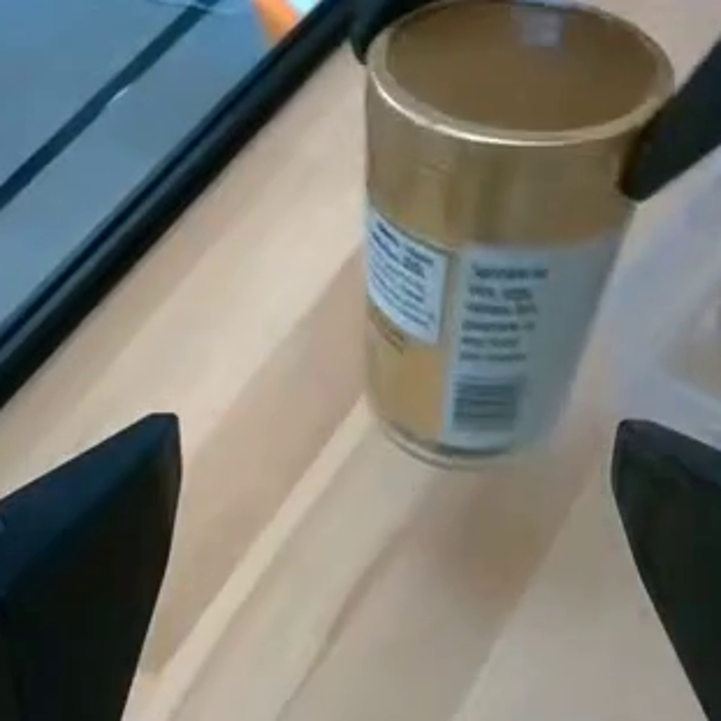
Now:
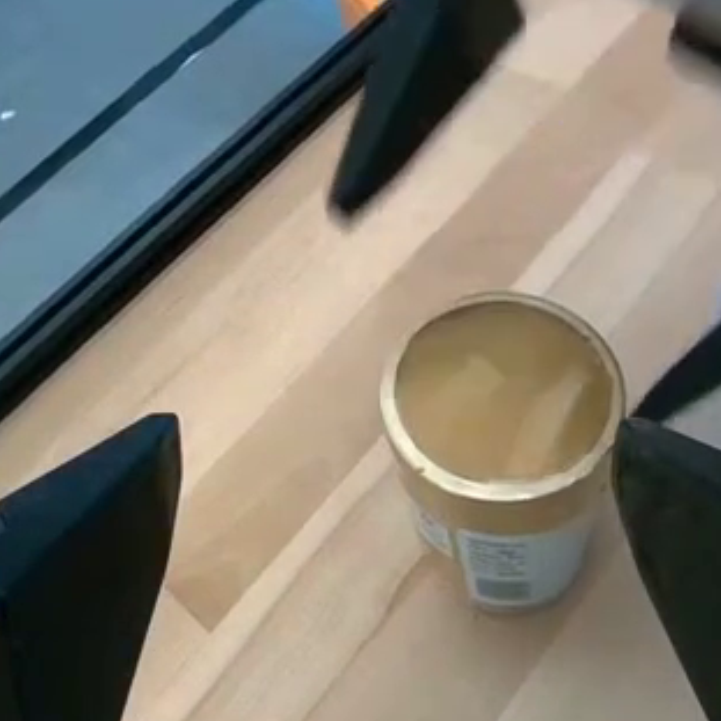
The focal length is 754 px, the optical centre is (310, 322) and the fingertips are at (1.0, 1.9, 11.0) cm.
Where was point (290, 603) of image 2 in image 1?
[237, 638]
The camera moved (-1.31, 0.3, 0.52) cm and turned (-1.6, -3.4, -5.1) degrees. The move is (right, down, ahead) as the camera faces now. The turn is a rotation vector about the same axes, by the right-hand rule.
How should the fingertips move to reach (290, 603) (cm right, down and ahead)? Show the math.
Same point in image 1: (237, 638)
Lens distortion: small
Without the rotation = (237, 638) rotated by (1.6, 3.4, 5.1) degrees = (256, 606)
Parallax in x = 256 - 290 = -34 px
Pixels from centre = 256 - 310 = -54 px
Depth = (focal length · move right - pixels from centre · move ahead) / parallax = (754 · (-1.31) - (-54) · 0.52) / (-34) = (-987.74 - (-28.08)) / (-34) = -959.66 / (-34) = 28.2 cm
Right of the camera = (x - centre x) · depth / focal length = (290 - 310) · 28.2 / 754 = -0.7 cm
Down from the camera = (y - centre y) · depth / focal length = (603 - 322) · 28.2 / 754 = 10.5 cm
From the fingertips = (right, down, depth) - fingertips = (-0.7, 10.5, 28.2) - (1.0, 1.9, 11.0) = (-1.7, 8.6, 17.2) cm
Between the fingers? no
